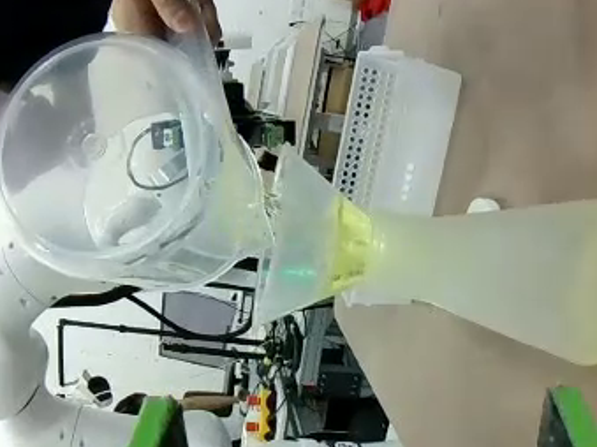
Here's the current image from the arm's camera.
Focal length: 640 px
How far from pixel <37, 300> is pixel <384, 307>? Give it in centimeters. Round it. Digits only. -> 47
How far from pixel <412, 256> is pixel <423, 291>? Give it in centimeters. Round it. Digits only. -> 2
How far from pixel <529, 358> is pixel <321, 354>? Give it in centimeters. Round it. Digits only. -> 170
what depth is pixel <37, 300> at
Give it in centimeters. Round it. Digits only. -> 82
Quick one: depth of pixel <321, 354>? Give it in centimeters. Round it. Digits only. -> 211
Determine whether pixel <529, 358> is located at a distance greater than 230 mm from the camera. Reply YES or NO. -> YES
